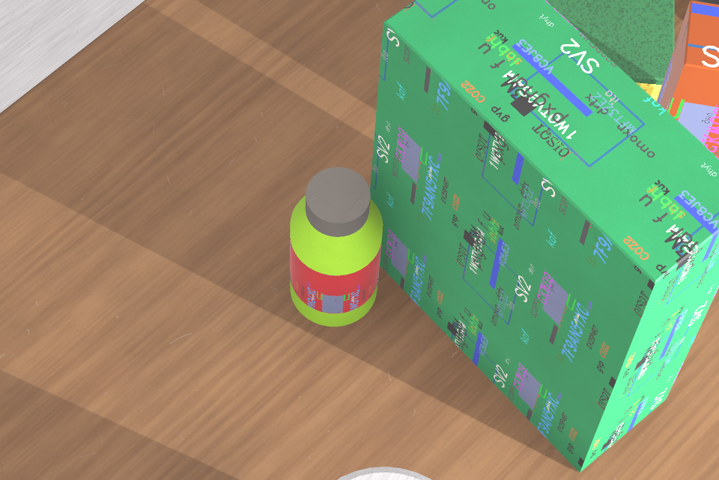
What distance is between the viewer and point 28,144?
36.59 inches

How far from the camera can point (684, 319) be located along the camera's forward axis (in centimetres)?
76.2

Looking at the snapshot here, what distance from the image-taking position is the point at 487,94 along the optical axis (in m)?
0.714

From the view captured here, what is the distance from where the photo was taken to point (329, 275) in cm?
83.6

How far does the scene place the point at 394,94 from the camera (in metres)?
0.763

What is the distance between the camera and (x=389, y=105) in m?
0.775

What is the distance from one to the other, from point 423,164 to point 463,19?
0.079 m

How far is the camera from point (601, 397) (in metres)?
0.778

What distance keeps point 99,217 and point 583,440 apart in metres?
0.275

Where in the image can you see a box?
[543,213]

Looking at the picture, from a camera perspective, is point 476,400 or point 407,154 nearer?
point 407,154

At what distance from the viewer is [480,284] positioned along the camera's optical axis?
0.812 meters

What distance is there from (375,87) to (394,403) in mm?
186

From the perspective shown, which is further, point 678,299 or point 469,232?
point 469,232

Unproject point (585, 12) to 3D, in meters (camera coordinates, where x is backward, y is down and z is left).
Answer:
(-0.938, -0.121, -0.120)

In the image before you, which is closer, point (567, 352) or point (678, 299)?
point (678, 299)

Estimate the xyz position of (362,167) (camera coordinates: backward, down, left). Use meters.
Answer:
(-0.930, -0.038, -0.001)

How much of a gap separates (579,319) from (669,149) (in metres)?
0.088
